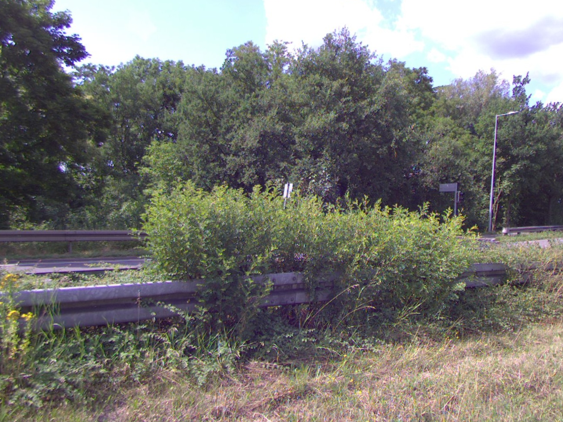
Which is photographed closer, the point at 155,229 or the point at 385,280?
the point at 155,229

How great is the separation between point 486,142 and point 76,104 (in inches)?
1287

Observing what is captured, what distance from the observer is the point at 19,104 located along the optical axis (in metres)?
13.5

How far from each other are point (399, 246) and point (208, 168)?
21.1m

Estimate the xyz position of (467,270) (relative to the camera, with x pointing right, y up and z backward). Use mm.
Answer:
(2321, -705, -5305)

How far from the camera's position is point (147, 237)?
3718 millimetres

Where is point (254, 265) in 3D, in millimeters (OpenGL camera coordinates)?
(-239, -466, -3814)

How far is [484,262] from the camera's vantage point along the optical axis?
5698 mm

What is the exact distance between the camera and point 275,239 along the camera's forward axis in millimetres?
3970

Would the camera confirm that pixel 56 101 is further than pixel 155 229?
Yes

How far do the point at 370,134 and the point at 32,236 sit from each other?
51.1 feet

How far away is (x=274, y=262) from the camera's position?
14.1 feet

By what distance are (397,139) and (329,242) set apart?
18237 mm

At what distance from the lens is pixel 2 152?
1454cm

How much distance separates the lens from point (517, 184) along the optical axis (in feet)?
126

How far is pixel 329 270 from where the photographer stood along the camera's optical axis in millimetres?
4345

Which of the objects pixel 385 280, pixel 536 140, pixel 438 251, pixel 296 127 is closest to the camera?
pixel 385 280

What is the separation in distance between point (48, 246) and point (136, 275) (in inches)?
457

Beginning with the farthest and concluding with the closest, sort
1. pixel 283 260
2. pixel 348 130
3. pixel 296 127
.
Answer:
pixel 348 130 → pixel 296 127 → pixel 283 260

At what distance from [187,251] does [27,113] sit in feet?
40.5

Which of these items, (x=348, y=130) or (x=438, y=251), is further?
(x=348, y=130)

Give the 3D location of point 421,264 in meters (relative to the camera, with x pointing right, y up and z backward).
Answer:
(1.51, -0.55, -4.62)

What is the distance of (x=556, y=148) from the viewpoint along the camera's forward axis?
115 ft
